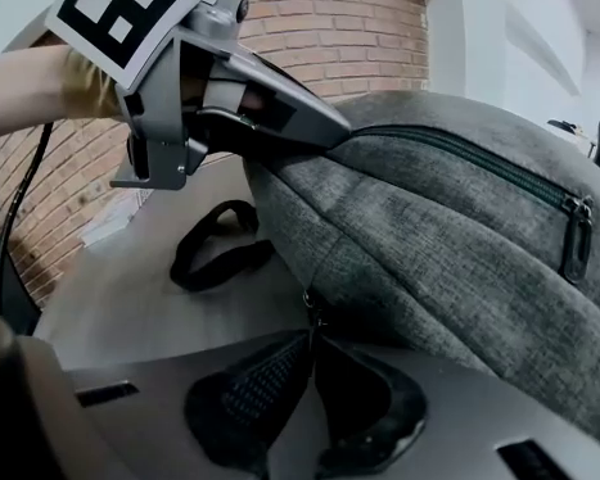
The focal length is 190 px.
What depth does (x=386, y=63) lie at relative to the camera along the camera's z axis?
0.56 metres

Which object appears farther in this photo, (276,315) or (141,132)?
(276,315)

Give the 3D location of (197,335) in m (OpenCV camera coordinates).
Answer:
(-0.096, 0.088, 0.160)

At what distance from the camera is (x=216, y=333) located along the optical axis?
15.9cm

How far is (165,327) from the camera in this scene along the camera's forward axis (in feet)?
0.56

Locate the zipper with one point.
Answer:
(469, 154)

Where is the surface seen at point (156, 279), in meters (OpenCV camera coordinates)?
(-0.195, 0.053, 0.231)

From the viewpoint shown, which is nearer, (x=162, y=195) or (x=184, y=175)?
(x=184, y=175)

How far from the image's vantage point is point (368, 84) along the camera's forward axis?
1.950 ft

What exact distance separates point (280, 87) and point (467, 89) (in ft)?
3.13

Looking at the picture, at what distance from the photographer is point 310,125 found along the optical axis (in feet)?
0.37

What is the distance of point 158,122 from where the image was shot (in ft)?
0.25

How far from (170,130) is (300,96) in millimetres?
73

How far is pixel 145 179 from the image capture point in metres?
0.12

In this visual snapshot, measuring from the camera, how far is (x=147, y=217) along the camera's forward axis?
15.60 inches

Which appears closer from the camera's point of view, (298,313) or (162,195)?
(298,313)

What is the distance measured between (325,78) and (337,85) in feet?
0.17
